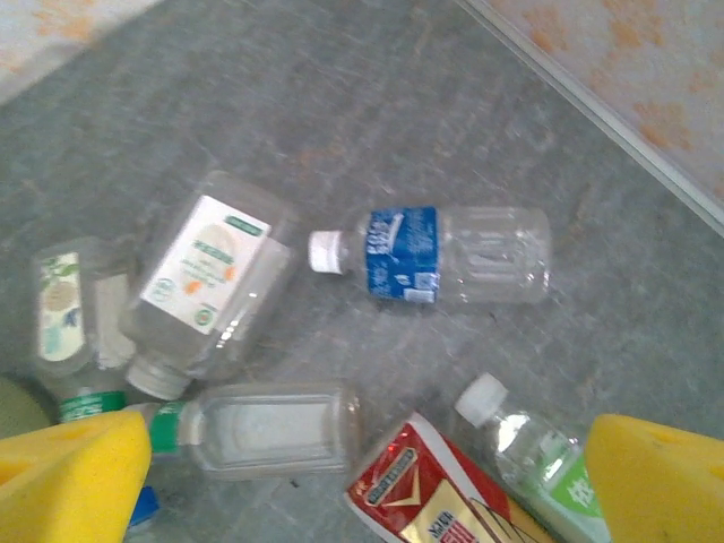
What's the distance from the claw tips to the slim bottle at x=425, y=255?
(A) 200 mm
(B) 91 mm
(A)
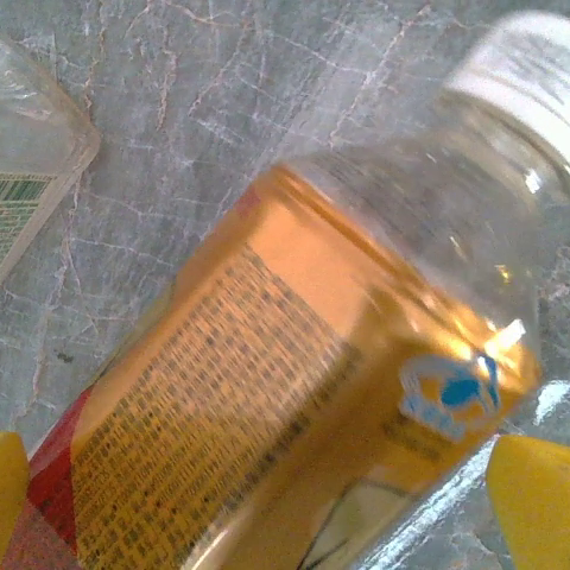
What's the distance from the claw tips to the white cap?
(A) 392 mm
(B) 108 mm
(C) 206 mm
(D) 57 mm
(B)
